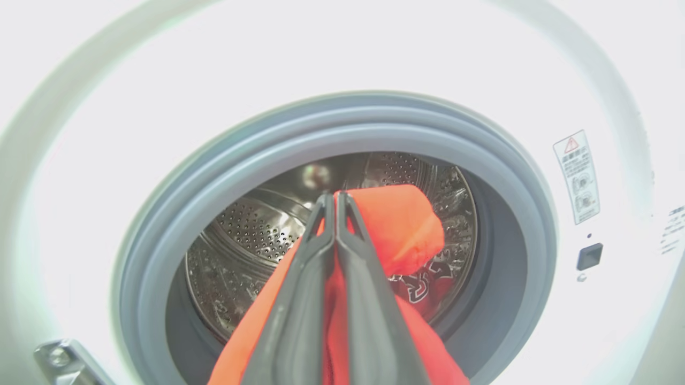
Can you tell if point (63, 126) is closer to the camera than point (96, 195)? yes
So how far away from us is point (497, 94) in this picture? 15.2 centimeters
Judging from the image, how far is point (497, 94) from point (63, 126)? 22.9 centimeters
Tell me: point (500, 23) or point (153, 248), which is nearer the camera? point (500, 23)
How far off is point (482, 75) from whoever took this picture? 14.7 centimeters
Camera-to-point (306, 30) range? 12.8 centimeters
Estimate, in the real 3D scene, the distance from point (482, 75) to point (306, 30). 9.9 centimeters
